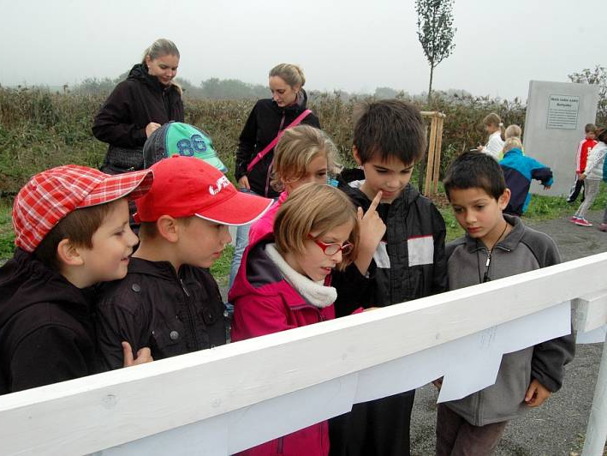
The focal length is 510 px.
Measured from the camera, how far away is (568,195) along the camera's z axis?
438 inches

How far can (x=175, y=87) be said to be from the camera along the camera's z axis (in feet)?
13.2

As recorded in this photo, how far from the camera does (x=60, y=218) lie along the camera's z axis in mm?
1310

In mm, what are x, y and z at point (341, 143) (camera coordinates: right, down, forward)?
(1047, -2342, 14113)

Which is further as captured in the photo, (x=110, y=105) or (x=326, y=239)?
(x=110, y=105)

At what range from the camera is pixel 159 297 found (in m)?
1.51

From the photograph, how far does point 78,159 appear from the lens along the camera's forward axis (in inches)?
493

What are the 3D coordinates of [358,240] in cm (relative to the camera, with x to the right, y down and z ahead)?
(19, 4, 180)

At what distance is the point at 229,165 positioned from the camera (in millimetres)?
12461

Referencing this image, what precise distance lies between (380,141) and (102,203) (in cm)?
109

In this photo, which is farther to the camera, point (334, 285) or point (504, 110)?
point (504, 110)

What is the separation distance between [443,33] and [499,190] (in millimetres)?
17628

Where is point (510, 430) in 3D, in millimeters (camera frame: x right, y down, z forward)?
(1178, 1151, 2886)

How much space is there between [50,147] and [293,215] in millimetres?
13187

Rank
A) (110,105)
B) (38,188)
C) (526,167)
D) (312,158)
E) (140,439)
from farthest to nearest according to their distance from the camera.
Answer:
(526,167), (110,105), (312,158), (38,188), (140,439)

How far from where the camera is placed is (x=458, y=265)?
207 centimetres

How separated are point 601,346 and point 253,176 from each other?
10.0 feet

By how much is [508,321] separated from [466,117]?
45.5 ft

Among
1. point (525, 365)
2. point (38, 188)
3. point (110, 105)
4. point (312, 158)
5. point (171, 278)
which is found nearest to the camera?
point (38, 188)

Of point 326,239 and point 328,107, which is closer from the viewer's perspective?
point 326,239

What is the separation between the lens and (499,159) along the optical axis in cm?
846

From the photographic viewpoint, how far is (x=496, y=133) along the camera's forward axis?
380 inches

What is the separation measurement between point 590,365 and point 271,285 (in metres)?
3.15
